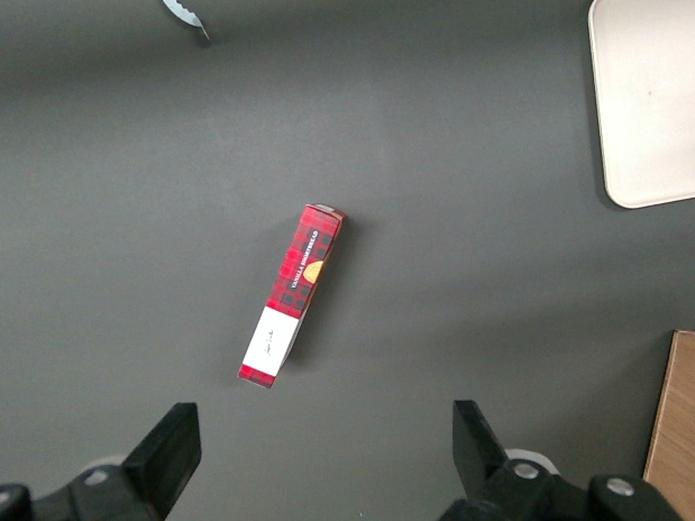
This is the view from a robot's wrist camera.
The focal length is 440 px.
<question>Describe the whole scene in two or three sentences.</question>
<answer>A narrow red plaid box with a white panel lies on a plain grey surface. Part of a pale tray with rounded corners is at the upper right, a brown wood-grained object is at the lower right, and a small serrated metallic piece shows at the top left. Two black gripper fingers reach in from the bottom edge.</answer>
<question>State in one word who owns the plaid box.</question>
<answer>Unknown</answer>
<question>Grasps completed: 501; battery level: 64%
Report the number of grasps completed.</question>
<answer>501 grasps have been completed.</answer>
<question>Report the depth value at the tray @ <654, 90>. (Unit: centimeters)</question>
<answer>51.3 centimeters</answer>
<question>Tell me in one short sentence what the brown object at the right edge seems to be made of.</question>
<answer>It seems to be made of wood or a wood-look board.</answer>
